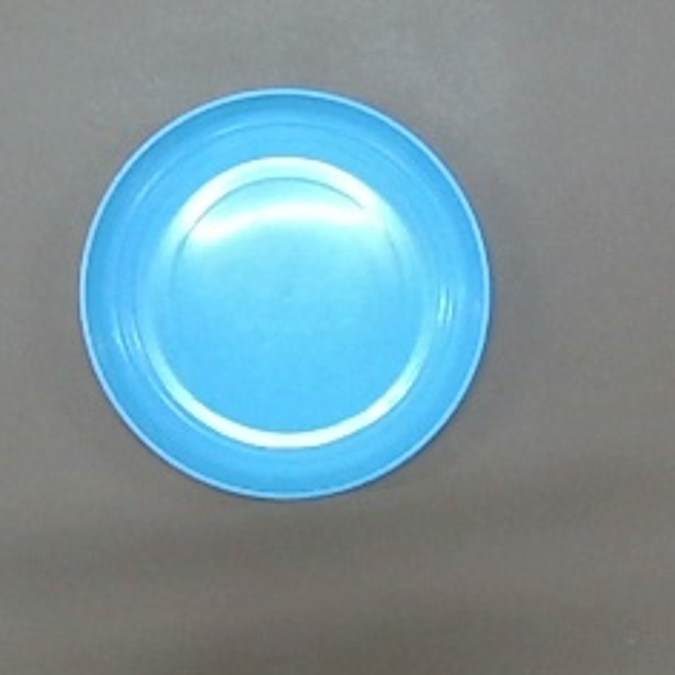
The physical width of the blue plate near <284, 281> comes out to 20 centimeters.
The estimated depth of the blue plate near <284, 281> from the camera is 55 centimeters.
